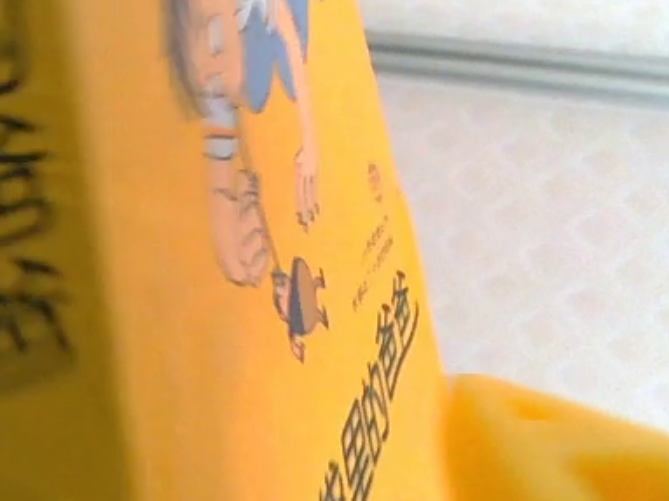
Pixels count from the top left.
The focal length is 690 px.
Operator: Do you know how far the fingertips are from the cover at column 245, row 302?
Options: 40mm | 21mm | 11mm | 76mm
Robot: 40mm
